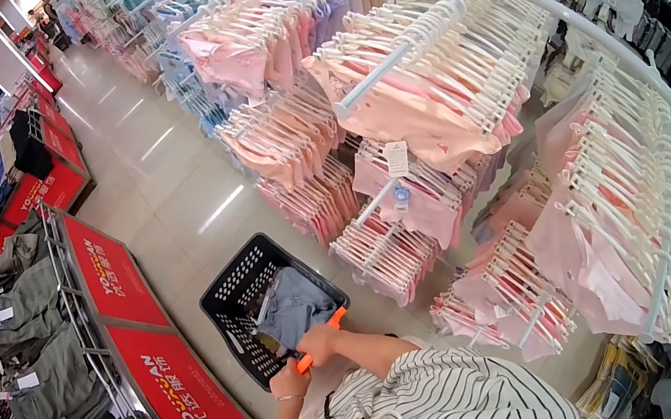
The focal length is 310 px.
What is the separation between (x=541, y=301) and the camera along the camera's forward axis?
18.61 inches

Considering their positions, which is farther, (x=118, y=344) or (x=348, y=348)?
(x=118, y=344)

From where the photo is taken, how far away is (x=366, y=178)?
82.0 centimetres

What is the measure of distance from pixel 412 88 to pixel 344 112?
139mm

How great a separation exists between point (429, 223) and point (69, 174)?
260.1 cm

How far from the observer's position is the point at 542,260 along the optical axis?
386 millimetres

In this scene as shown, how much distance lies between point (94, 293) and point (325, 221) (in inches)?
39.50

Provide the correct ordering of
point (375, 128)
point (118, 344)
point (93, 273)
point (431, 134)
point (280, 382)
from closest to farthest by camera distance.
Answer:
point (431, 134) → point (375, 128) → point (280, 382) → point (118, 344) → point (93, 273)

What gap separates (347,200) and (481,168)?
1.852ft

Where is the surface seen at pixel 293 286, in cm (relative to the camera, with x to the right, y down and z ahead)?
(-16.9, 30.8, 119.1)

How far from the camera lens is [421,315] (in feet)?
4.636

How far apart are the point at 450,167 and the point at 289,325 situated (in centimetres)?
91.9

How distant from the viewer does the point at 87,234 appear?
4.159 ft

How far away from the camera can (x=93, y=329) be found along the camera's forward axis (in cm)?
78.6

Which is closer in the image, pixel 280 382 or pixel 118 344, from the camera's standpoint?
pixel 280 382

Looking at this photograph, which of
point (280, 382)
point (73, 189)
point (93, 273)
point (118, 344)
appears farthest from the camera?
point (73, 189)

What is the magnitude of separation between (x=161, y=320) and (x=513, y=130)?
158.3cm

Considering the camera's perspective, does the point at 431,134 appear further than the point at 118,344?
No

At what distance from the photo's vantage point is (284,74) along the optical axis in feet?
1.907

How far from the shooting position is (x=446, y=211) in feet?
2.155

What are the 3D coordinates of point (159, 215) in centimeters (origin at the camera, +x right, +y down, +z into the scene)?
(-126.0, 3.2, 192.4)

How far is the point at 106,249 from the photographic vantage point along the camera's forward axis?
134.9 cm

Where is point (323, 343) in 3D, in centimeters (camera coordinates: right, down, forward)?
(-2.2, 26.5, 56.1)
